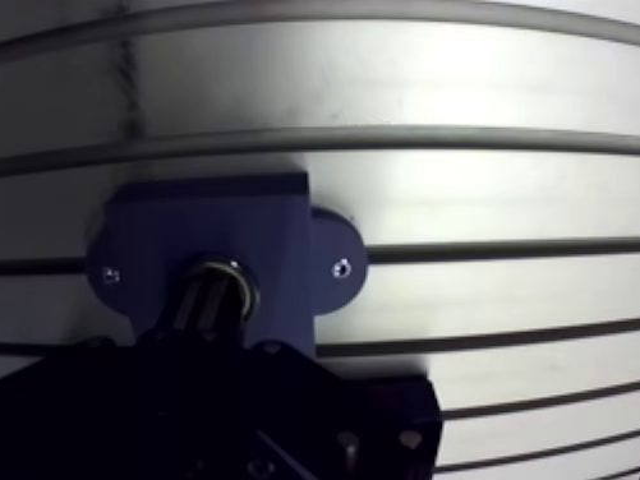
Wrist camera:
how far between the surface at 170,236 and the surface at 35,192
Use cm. 7.3
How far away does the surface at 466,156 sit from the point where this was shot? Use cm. 18.6
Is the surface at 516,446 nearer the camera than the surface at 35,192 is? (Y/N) N.
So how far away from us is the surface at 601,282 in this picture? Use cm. 21.5
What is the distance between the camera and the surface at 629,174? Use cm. 19.1
